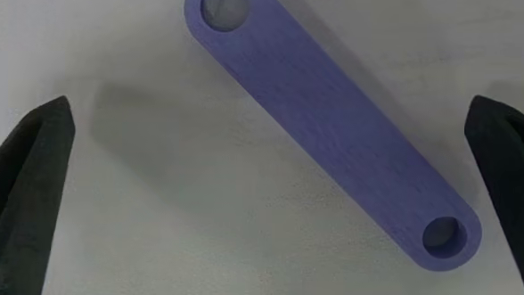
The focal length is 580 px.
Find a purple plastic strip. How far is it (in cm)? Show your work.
Position in the image: (269, 53)
Edge pixels: (302, 147), (361, 91)
Span in pixels = √((361 - 302)² + (147 - 91)²) = 81 px
Actual span ≈ 1.8 cm
Depth = focal length × actual span / span in pixels = 580 × 1.8 / 81 = 12.9 cm
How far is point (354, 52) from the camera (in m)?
0.130
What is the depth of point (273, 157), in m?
0.135
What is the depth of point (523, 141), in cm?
10.6
